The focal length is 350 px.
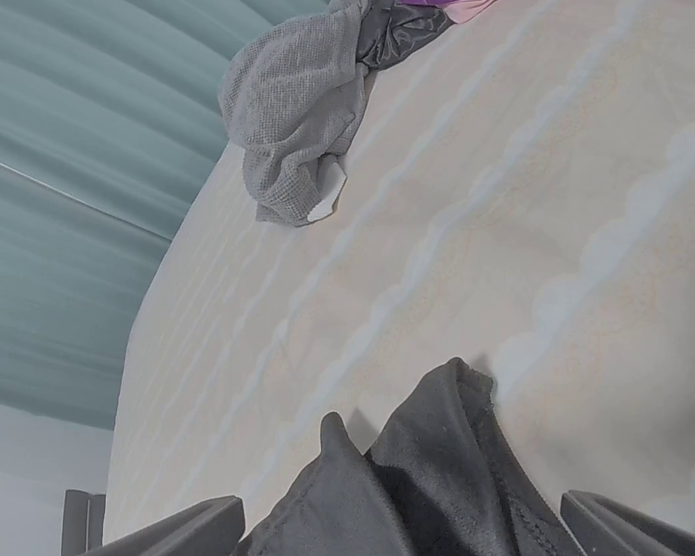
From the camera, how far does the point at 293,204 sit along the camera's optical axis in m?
0.278

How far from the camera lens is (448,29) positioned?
0.911ft

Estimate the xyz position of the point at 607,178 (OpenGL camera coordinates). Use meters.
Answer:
(0.101, 0.043, -0.115)

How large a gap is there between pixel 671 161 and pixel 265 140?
27.4 centimetres

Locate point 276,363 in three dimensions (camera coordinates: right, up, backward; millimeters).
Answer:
(-53, -61, -250)

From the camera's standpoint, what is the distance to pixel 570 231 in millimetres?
119

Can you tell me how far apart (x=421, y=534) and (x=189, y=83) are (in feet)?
4.966

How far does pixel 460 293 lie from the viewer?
149mm

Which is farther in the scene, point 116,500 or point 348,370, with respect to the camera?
point 116,500

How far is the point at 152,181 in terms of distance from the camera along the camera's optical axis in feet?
4.451

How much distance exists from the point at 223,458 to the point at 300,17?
1.404 feet

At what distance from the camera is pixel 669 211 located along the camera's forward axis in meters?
0.091

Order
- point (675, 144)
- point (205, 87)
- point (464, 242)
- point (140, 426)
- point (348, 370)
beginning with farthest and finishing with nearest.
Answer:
point (205, 87), point (140, 426), point (348, 370), point (464, 242), point (675, 144)

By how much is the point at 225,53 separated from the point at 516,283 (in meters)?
1.448

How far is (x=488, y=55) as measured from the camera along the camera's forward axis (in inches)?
8.36

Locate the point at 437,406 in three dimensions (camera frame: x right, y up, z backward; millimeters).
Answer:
(31, -45, -114)

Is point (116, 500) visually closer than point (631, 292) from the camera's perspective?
No

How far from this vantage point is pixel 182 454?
34.9cm

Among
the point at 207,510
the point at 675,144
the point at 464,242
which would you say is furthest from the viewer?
the point at 464,242

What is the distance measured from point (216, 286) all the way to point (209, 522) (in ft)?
1.392

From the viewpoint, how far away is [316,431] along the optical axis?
0.186 m

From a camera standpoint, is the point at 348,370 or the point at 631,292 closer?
the point at 631,292

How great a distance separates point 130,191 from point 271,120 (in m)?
1.369
